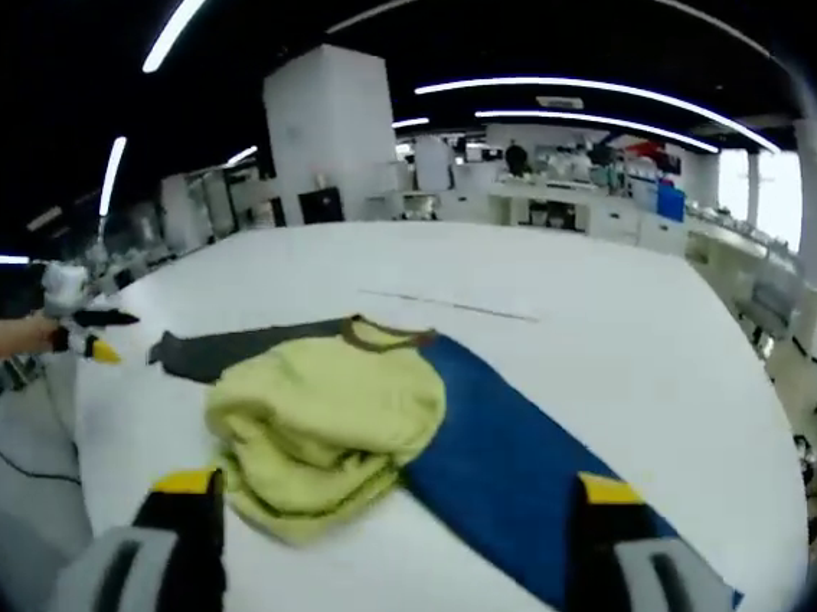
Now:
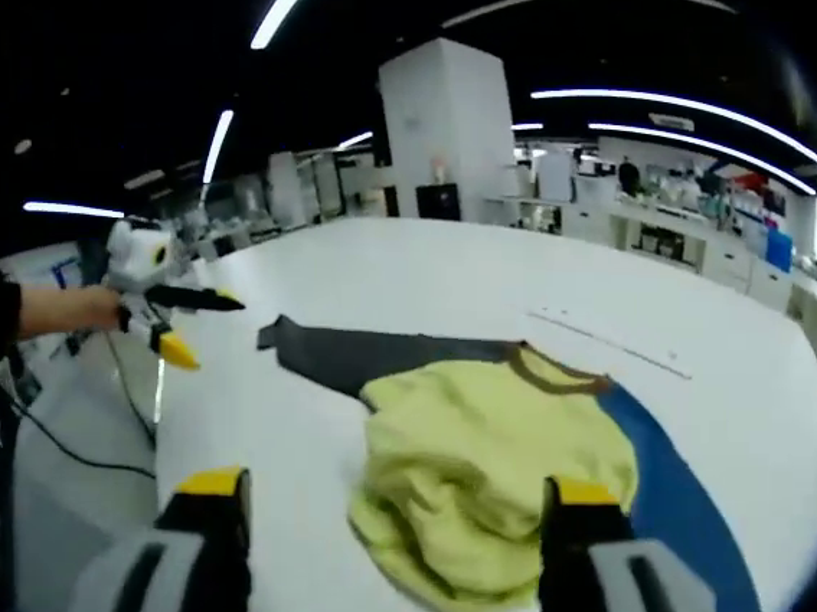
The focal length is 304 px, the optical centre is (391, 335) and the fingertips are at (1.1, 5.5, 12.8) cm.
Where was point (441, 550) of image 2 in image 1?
[261, 480]
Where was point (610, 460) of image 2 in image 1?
[418, 395]
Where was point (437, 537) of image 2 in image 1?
[255, 469]
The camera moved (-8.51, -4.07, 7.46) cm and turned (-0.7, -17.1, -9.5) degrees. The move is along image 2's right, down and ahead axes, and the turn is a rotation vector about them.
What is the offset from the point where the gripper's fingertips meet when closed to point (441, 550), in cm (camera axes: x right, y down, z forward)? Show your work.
Same point in image 1: (261, 480)
Lens distortion: too large to triangulate
Estimated depth ≈ 15.6 cm
Right of the camera ≈ 3.2 cm
Down from the camera ≈ 13.7 cm
From the fingertips = (right, down, depth) - fingertips = (3.2, 13.7, 15.6) - (1.1, 5.5, 12.8) = (2.1, 8.2, 2.8) cm
Would the fingertips close on that exact spot? no
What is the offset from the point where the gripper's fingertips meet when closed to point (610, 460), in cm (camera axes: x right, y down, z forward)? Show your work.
Same point in image 1: (418, 395)
Lens distortion: too large to triangulate
Estimated depth ≈ 19.1 cm
Right of the camera ≈ 18.4 cm
Down from the camera ≈ 10.5 cm
From the fingertips = (right, down, depth) - fingertips = (18.4, 10.5, 19.1) - (1.1, 5.5, 12.8) = (17.3, 5.0, 6.3) cm
Would the fingertips close on that exact spot? no
